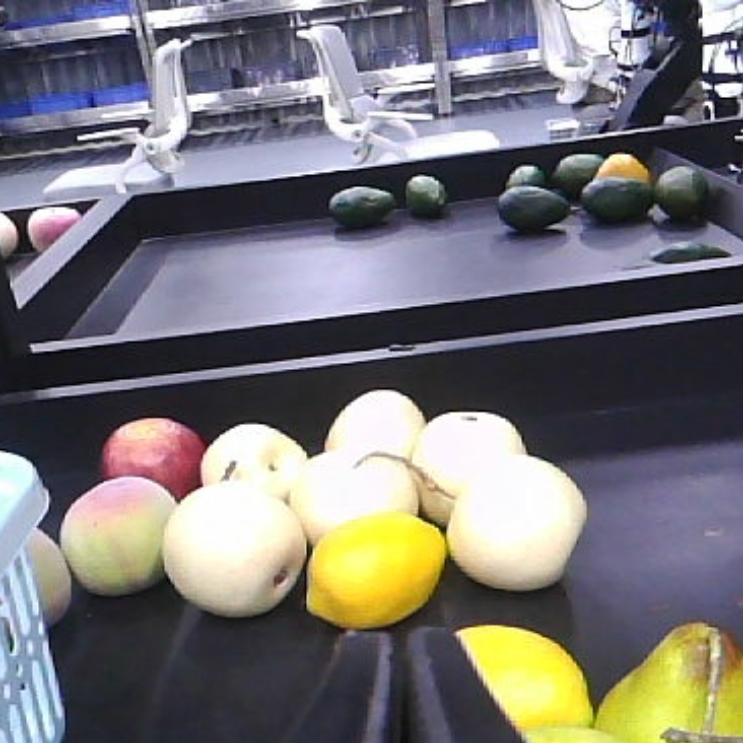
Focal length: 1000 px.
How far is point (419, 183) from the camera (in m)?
1.509
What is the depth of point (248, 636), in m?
0.610
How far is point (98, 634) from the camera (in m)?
0.630
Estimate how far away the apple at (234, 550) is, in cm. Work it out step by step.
Physical size ≈ 8.4 cm
Opposite edges: (175, 513), (292, 586)
Size in pixels = √((292 − 175)² + (586 − 513)²) = 138 px
Distance from the camera = focal length × physical size ÷ size in pixels = 1000 × 8.4 ÷ 138 = 60.9 cm
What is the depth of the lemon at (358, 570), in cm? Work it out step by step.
Physical size ≈ 7.9 cm
Opposite edges: (307, 570), (441, 570)
Size in pixels = 441 − 307 = 134 px
Distance from the camera = focal length × physical size ÷ size in pixels = 1000 × 7.9 ÷ 134 = 59.0 cm
